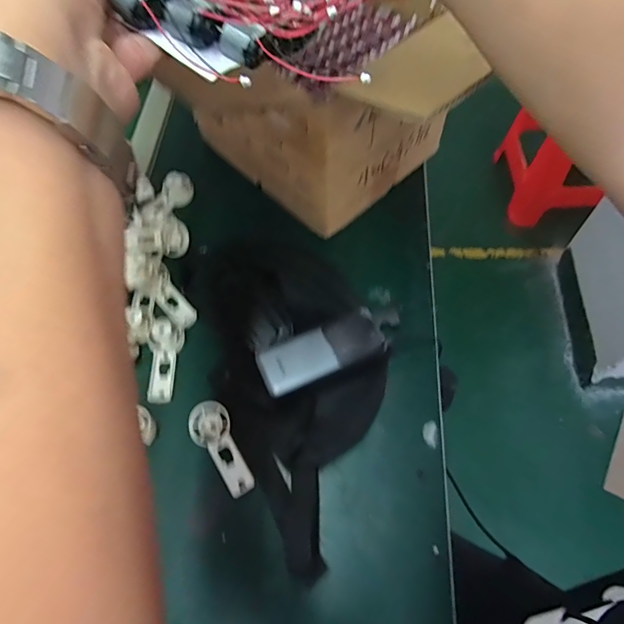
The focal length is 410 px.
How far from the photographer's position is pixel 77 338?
0.131 metres

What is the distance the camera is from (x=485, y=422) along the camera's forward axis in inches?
46.26

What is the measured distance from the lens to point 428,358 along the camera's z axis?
0.469 m

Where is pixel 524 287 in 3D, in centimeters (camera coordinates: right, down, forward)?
(71.3, -7.4, 138.4)

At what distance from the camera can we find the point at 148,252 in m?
0.504

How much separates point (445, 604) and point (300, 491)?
16.3 cm

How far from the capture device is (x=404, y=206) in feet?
1.936

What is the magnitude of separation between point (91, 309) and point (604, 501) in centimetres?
131.9

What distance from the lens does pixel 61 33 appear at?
15.9cm

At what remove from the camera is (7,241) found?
0.422ft

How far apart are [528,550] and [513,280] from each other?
0.831 m

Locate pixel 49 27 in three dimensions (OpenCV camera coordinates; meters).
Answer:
(-0.089, -0.096, 0.154)

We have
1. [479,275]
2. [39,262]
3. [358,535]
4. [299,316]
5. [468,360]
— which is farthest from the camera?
[479,275]

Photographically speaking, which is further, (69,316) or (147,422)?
(147,422)

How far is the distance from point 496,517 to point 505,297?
696 mm

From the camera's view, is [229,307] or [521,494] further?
[521,494]

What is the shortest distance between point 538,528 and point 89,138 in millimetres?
1261

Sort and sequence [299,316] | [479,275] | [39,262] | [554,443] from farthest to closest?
[479,275], [554,443], [299,316], [39,262]

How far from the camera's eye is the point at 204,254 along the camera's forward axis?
0.514 meters

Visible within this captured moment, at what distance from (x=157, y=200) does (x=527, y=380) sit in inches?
44.67

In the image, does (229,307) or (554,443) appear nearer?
(229,307)

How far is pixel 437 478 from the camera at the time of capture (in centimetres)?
40.0

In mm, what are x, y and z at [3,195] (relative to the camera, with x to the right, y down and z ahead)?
(-93, -34, 132)
